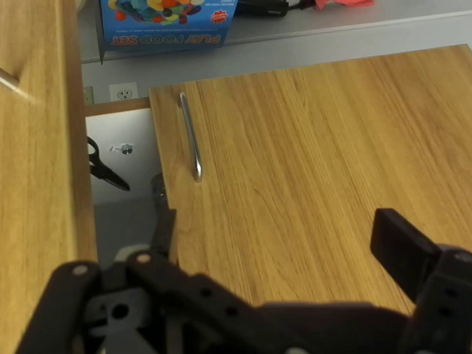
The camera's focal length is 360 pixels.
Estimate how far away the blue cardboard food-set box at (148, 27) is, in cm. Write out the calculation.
Actual span ≈ 27.8 cm
Edges: (101, 27), (229, 27)
Span in pixels = 229 − 101 = 128 px
Distance from the camera = focal length × actual span / span in pixels = 360 × 27.8 / 128 = 78.2 cm
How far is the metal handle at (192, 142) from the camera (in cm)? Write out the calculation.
Actual span ≈ 10.5 cm
Edges: (183, 93), (200, 182)
Span in pixels = √((200 − 183)² + (182 − 93)²) = 91 px
Distance from the camera = focal length × actual span / span in pixels = 360 × 10.5 / 91 = 41.5 cm
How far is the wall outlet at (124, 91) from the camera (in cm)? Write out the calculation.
Actual span ≈ 6.7 cm
Edges: (109, 93), (137, 90)
Span in pixels = √((137 − 109)² + (93 − 90)²) = 28 px
Distance from the camera = focal length × actual span / span in pixels = 360 × 6.7 / 28 = 86.1 cm
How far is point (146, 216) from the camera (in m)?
0.698
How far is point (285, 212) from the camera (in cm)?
38.3
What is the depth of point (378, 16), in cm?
100.2
